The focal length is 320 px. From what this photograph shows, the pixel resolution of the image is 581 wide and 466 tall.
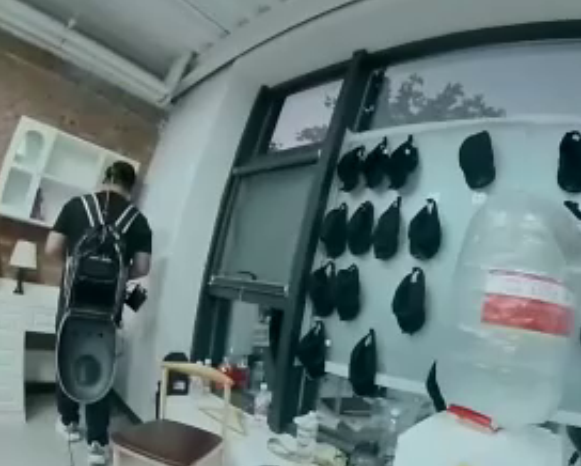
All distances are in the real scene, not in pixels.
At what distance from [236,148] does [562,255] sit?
7.979 ft

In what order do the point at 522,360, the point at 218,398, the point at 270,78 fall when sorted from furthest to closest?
the point at 270,78
the point at 218,398
the point at 522,360

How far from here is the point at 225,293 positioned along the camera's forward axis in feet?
7.187

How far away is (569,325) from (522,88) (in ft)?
4.301

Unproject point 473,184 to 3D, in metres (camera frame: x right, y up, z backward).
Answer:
(0.733, 0.237, -1.232)

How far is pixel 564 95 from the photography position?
1.070 metres

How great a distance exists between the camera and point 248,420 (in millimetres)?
1657

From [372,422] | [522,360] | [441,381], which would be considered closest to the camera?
[522,360]

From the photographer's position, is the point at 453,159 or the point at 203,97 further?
the point at 203,97

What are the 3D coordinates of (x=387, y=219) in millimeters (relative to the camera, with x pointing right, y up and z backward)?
(429, 74, -1466)

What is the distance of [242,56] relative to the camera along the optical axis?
99.91 inches

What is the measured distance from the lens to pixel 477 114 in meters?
1.359

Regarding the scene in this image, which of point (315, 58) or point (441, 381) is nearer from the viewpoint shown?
point (441, 381)

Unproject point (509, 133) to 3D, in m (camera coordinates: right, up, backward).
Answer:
(0.882, 0.489, -1.196)

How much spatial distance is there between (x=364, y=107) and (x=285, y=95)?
936mm

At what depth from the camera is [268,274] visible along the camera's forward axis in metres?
1.965

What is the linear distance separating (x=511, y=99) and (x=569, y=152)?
0.447m

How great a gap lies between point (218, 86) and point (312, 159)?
1.265 m

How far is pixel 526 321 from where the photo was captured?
41.7 cm

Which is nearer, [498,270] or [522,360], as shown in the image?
[522,360]

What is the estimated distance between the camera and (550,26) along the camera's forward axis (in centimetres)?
119.2

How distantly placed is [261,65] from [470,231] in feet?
7.779

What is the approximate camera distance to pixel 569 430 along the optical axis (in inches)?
26.79
